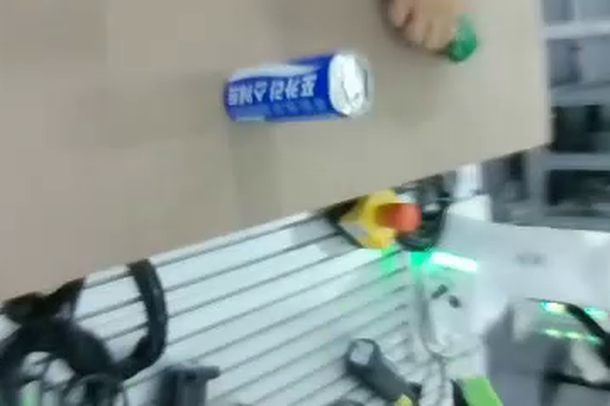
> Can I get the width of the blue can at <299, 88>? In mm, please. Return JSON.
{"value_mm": 48}
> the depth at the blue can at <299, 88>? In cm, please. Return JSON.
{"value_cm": 46.7}
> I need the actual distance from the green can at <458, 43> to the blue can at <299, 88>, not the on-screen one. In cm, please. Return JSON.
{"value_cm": 33.7}
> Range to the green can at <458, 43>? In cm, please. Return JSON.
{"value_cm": 70.5}
